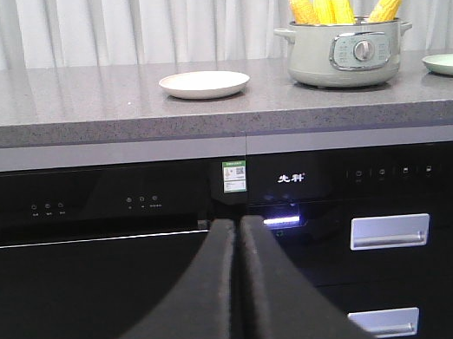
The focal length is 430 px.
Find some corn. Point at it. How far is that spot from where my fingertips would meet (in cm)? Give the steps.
Where the fingertips would meet: at (236, 246), depth ≈ 12.0 cm
Corn: at (300, 4), depth ≈ 91.8 cm
Forward = object depth - fingertip depth = 91.8 - 12.0 = 79.8 cm
Right of the fingertips ≈ 13.8 cm
Down from the fingertips ≈ -31.6 cm
Distance = √(forward² + right² + down²) = √(79.8² + 13.8² + (-31.6)²) = 86.9 cm
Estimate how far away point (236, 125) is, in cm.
78.8
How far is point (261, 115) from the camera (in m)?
0.784
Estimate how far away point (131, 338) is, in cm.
6.6
